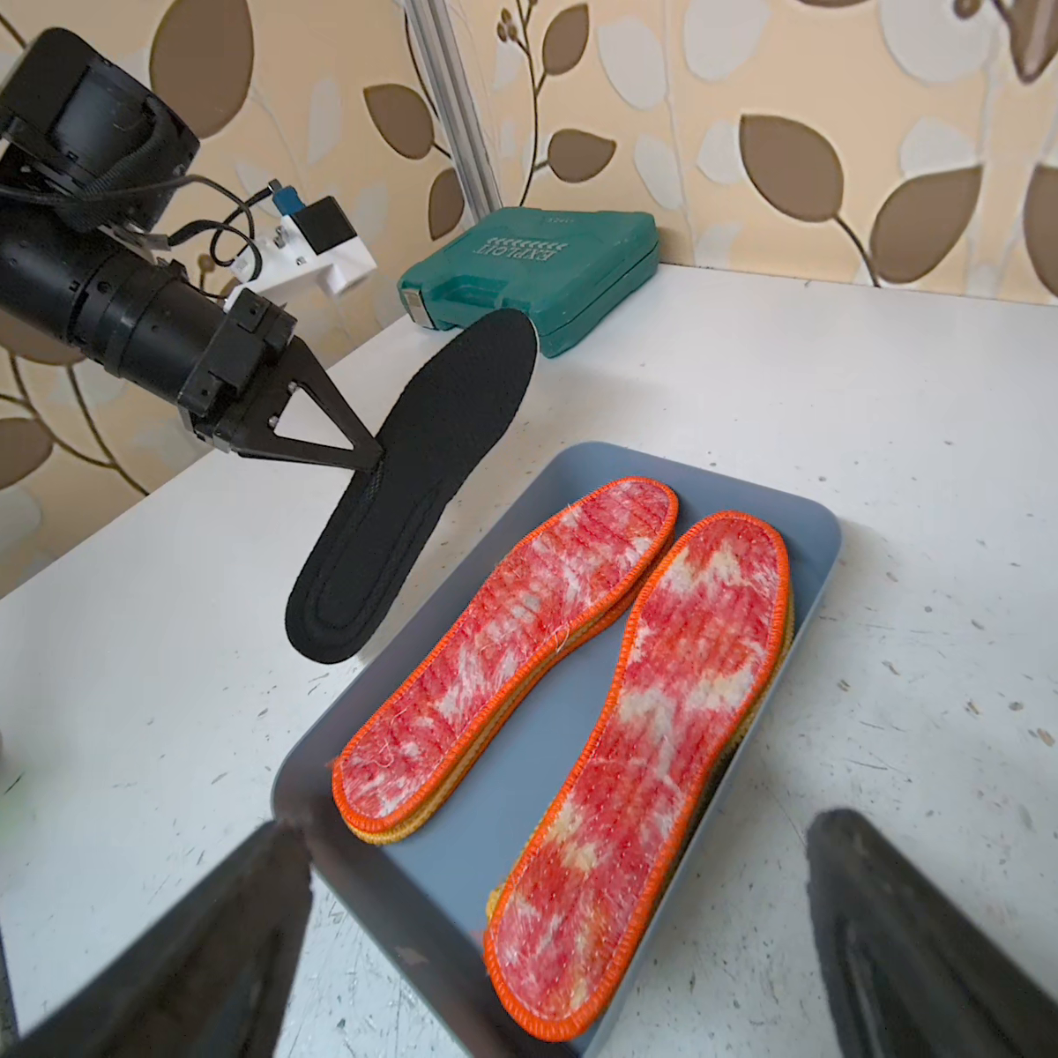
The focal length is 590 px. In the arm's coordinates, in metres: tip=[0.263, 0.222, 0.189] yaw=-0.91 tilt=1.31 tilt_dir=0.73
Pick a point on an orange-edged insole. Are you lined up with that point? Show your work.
Orange-edged insole: at (707, 637)
Spot straight below the gripper: below the image
Gap right in the image ~ 0.040 m
Gap up in the image ~ 0.144 m
Image right, in the arm's axes = (cos(yaw), sin(yaw)) = (cos(-0.91), sin(-0.91)) = (0.614, -0.790)
Image up, in the arm's axes = (-sin(yaw), cos(yaw)) = (0.790, 0.614)
Move = gap right * image right + gap up * image up = 0.040 * (0.614, -0.790) + 0.144 * (0.790, 0.614) = (0.138, 0.057) m
Target = tip + move = (0.263, 0.222) + (0.138, 0.057) = (0.401, 0.279) m
Length of the move = sqrt(0.138**2 + 0.057**2) = 0.149 m
Lined up (within 0.02 m)? 0.149 >= 0.02, so no
